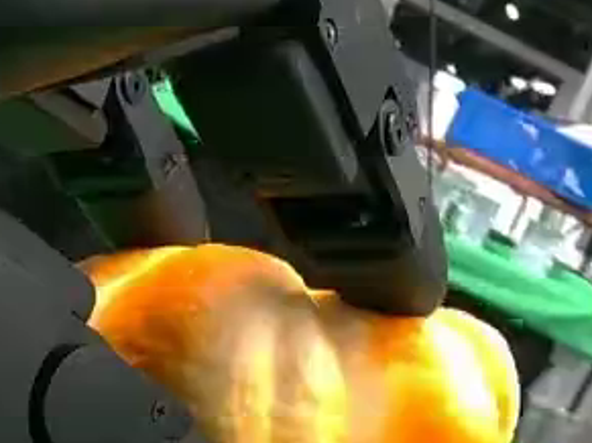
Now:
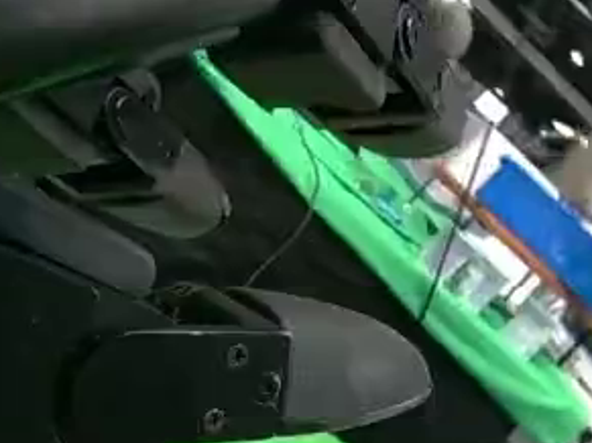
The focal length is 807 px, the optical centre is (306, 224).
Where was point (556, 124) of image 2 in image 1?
[514, 81]
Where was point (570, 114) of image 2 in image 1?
[526, 68]
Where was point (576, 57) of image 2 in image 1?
[511, 11]
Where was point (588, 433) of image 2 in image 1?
out of view
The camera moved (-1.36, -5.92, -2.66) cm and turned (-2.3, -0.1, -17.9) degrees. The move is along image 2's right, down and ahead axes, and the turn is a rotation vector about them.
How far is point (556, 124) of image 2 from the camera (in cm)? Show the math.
In image 1: (514, 81)
Lens distortion: small
Without the rotation = (514, 81) rotated by (2.3, 0.1, 17.9) degrees = (556, 120)
Parallax in y = 120 - 124 = -4 px, too small to triangulate
Estimated depth: about 615.4 cm
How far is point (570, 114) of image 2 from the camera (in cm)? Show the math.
In image 1: (526, 68)
Lens distortion: small
Without the rotation = (526, 68) rotated by (2.3, 0.1, 17.9) degrees = (572, 111)
Parallax in y = 111 - 114 = -3 px, too small to triangulate
Estimated depth: about 613.3 cm
